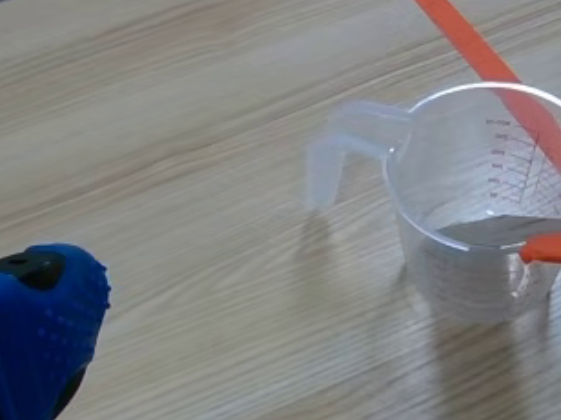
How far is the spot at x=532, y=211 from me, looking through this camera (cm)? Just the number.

34.8

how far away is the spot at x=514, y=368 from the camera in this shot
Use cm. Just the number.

33.0

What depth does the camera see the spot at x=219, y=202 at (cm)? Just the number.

41.7

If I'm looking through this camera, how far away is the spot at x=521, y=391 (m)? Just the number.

0.322

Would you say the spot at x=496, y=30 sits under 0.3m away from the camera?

No.

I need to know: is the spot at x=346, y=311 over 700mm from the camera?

No.

